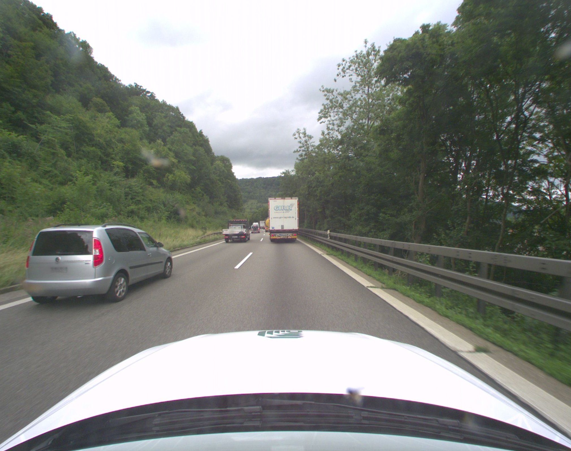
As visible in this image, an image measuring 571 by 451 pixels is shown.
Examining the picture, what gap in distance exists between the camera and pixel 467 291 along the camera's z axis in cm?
461

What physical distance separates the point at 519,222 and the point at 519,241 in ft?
20.3

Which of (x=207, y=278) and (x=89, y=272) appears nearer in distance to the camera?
(x=89, y=272)

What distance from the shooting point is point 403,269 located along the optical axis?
7.04m

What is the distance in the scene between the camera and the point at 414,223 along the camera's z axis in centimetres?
1403

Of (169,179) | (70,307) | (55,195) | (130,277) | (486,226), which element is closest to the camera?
(70,307)

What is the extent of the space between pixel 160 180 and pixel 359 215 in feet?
189

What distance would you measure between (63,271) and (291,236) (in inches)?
763

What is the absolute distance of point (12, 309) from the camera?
3.79 metres

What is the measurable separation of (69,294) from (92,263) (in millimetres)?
738

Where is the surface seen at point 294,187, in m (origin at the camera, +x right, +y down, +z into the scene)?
(2.07, -9.44, 69.26)

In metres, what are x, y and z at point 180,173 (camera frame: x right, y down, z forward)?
(-23.47, -11.48, 59.96)

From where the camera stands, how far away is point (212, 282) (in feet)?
24.3

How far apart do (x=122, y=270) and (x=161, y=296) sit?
960 mm

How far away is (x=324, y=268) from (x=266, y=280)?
2796 mm

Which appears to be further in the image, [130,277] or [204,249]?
[204,249]

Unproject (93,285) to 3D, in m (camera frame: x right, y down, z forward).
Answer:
(-3.45, 1.05, 4.78)

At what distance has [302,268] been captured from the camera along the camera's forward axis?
9739 mm

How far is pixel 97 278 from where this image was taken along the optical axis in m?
4.88

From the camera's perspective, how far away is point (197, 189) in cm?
7630

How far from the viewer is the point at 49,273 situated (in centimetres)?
407

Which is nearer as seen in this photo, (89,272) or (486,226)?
(89,272)

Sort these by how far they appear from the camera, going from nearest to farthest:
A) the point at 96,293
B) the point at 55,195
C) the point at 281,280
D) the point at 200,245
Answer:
the point at 96,293, the point at 281,280, the point at 200,245, the point at 55,195
